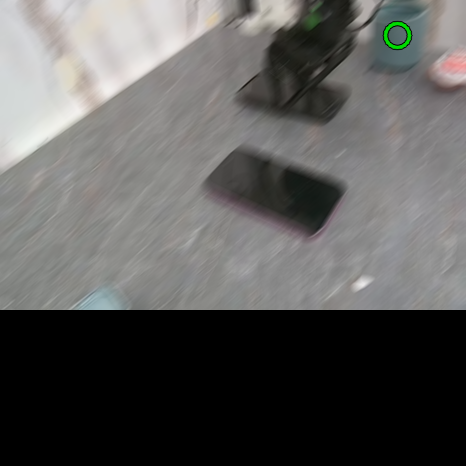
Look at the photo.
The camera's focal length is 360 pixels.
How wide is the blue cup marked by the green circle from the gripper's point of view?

I'd put it at 2.8 in.

